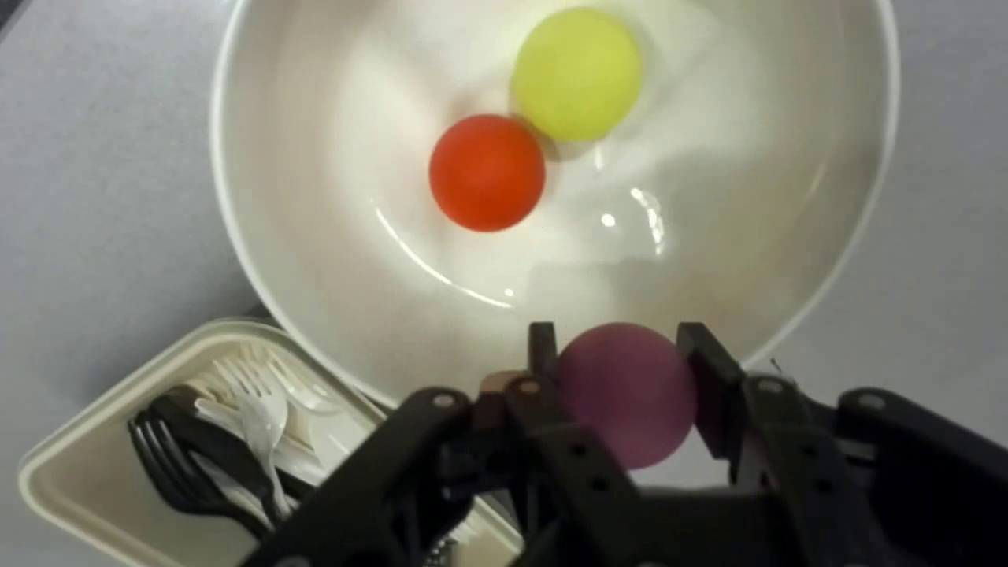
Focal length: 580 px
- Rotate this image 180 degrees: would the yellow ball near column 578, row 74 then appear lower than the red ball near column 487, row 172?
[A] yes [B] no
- A
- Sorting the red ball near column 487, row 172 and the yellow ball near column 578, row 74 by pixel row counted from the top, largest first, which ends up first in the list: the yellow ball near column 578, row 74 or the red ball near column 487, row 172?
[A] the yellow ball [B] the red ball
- B
